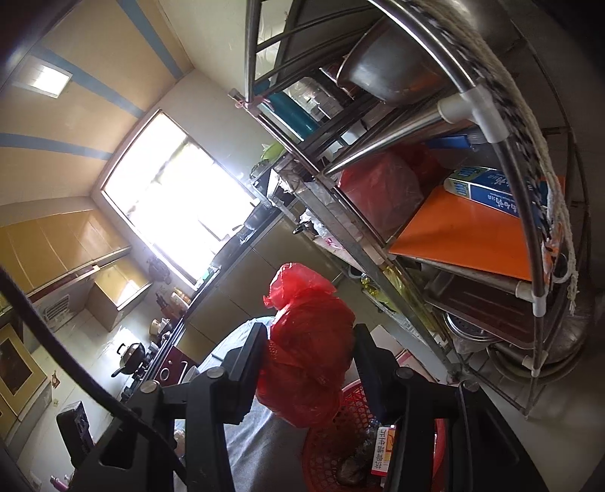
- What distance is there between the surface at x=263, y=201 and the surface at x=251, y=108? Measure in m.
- 1.69 metres
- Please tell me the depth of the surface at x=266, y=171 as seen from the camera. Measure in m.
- 1.73 metres
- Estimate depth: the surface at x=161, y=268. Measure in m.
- 2.15 metres
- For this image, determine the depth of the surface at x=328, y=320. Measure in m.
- 0.10 metres
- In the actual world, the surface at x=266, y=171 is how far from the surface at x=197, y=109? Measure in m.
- 1.20 metres
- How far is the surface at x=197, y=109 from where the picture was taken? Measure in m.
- 1.82 metres
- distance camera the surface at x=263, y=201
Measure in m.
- 1.97 metres
